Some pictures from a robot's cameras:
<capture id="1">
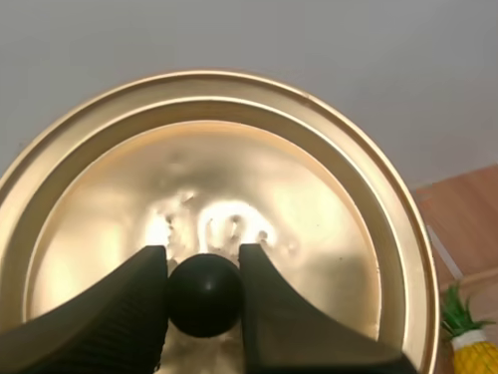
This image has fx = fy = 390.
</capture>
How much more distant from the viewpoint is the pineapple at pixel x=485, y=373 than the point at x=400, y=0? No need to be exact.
about 6 cm
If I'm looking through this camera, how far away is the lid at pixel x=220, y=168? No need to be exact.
about 15 cm
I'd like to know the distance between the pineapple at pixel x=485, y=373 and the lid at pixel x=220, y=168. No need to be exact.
about 38 cm
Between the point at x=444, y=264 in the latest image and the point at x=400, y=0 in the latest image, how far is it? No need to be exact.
about 35 cm
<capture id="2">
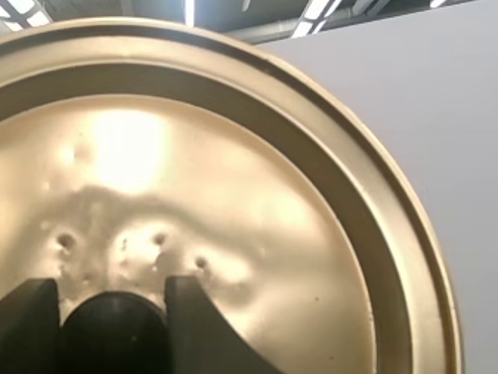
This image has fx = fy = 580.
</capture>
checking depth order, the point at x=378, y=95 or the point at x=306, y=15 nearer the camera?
the point at x=378, y=95
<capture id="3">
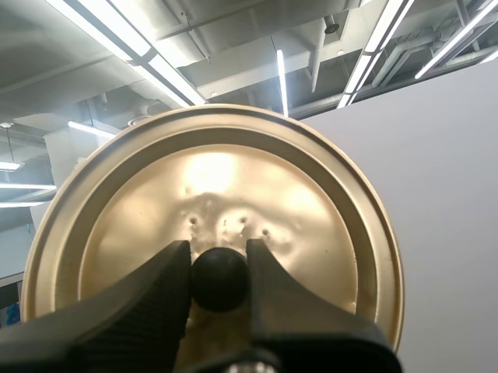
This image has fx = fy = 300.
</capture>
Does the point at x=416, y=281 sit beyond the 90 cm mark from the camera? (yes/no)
no
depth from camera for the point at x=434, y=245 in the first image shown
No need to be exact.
about 53 cm
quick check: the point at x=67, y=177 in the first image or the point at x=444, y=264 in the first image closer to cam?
the point at x=67, y=177 in the first image
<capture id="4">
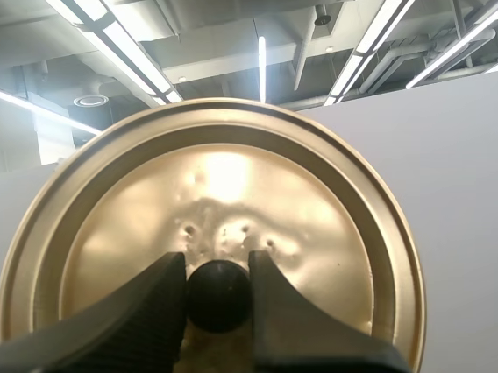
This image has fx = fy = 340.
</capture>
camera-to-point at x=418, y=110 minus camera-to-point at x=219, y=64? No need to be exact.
about -307 cm
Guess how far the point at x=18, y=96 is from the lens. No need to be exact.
about 312 cm
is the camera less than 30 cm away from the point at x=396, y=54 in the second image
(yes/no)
no
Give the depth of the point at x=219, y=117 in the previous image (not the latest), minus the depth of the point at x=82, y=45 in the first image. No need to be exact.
-12 cm
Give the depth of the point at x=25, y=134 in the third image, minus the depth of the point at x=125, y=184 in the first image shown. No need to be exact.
344 cm
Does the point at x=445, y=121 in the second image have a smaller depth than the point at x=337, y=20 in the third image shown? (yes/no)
yes
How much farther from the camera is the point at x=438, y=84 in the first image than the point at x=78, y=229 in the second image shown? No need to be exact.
28 cm
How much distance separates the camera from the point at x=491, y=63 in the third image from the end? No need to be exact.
about 48 cm
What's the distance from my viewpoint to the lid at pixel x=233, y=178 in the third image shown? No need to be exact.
about 15 cm
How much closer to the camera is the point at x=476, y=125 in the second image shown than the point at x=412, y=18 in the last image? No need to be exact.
281 cm
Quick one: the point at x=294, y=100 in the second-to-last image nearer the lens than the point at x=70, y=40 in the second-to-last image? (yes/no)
no
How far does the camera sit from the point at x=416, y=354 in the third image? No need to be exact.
about 48 cm
